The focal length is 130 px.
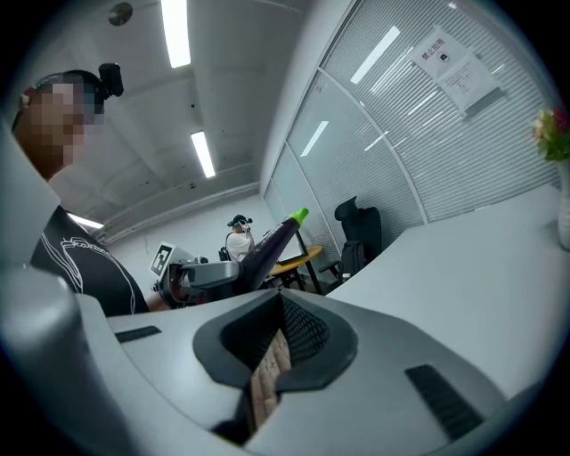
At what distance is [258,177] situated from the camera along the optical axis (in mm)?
3797

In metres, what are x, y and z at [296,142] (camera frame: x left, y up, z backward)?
(-0.183, 1.181, -1.747)

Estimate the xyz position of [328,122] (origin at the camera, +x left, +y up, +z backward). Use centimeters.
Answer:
(-45.8, 105.2, -114.0)

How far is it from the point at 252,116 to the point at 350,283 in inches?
135.57

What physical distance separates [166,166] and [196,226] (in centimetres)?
183.8

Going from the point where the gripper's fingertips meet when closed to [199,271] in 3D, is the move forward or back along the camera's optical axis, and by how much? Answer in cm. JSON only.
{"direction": "forward", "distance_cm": 5.6}

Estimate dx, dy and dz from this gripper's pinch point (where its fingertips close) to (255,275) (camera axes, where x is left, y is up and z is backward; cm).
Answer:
(3.0, -1.3, -6.1)

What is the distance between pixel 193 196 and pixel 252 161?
2.092 meters

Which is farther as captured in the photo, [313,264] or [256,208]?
[256,208]

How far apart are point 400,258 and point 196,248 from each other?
423.6cm

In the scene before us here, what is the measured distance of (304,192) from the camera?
203.2 centimetres

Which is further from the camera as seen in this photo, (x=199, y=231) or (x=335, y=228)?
(x=199, y=231)

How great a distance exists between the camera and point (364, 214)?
105.9 cm

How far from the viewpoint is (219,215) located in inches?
149.83

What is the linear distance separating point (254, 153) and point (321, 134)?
262.6 centimetres

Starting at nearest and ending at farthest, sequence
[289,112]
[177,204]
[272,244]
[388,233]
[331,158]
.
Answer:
[272,244] → [388,233] → [331,158] → [289,112] → [177,204]

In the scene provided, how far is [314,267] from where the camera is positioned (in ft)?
8.486

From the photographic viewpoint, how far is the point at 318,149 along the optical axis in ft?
4.695

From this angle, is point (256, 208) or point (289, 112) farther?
point (256, 208)

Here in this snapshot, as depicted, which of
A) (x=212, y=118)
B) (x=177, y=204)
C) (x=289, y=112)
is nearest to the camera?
(x=289, y=112)

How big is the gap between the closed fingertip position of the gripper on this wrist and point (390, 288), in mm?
538

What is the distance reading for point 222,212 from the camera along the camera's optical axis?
3846 millimetres

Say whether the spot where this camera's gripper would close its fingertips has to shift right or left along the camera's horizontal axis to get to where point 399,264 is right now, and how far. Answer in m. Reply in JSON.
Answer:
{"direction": "right", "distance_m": 0.547}

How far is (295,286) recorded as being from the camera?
2.757 metres

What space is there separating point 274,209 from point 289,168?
1.549 metres

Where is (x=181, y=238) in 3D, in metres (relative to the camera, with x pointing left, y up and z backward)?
(2.989, -0.381, -3.380)

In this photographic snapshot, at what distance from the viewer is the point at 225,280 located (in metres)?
0.153
